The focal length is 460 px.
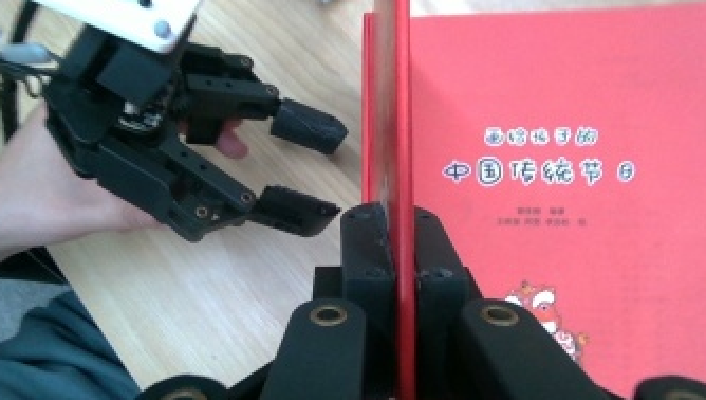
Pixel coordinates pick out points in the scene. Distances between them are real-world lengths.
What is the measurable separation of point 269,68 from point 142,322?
201mm

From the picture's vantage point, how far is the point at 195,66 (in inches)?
9.11

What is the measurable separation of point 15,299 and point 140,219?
1453 mm

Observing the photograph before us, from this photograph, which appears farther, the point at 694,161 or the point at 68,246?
the point at 68,246

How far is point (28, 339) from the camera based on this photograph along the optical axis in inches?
14.67

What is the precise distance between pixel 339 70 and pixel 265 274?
0.14m

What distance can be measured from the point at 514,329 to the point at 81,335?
427 mm

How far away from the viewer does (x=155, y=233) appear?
329mm

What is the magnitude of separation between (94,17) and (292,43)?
0.17 metres

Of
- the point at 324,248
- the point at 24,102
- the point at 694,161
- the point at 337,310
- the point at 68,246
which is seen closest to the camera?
the point at 337,310

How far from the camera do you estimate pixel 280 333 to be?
293 mm

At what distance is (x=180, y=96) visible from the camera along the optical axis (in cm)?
22.2

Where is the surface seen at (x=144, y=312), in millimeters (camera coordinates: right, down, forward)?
(-150, 81, 326)

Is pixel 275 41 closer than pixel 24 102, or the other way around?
pixel 275 41

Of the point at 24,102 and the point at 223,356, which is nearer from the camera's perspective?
the point at 223,356

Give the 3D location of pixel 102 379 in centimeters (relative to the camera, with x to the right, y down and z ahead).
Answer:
(-19.8, 14.2, 35.5)

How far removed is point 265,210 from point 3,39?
0.35 meters

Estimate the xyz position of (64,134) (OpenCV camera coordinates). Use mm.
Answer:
(-125, -28, 198)

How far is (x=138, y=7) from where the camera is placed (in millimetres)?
157

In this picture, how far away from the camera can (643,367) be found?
0.718 feet

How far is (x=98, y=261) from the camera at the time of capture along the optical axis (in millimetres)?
343

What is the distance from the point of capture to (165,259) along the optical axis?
32.5 centimetres

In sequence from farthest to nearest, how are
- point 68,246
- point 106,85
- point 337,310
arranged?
point 68,246, point 106,85, point 337,310
